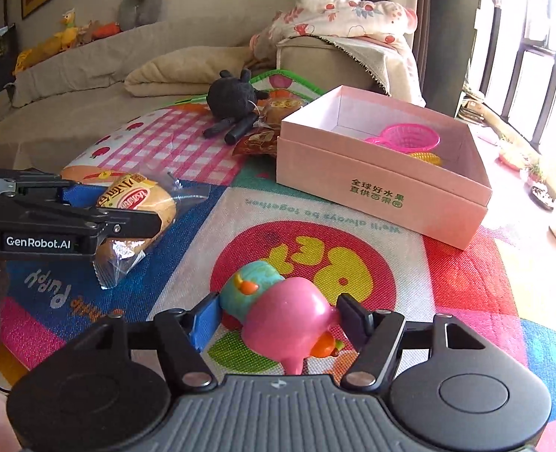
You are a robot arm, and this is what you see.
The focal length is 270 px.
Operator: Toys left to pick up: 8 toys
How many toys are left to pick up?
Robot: 8 toys are left.
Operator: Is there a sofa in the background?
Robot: Yes, there is a beige sofa in the background.
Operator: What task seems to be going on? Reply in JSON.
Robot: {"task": "putting toys into a box"}
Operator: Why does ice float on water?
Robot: Ice floats because it is less dense than liquid water.
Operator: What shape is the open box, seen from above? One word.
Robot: Rectangular
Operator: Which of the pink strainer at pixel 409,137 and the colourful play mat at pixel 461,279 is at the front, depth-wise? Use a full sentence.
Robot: Looking at the pink strainer at pixel 409,137 and the colourful play mat at pixel 461,279, what sits nearer the lens is the colourful play mat.
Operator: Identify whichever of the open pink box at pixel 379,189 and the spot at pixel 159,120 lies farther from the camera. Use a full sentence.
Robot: Of the open pink box at pixel 379,189 and the spot at pixel 159,120, the one sitting further away is the spot at pixel 159,120.
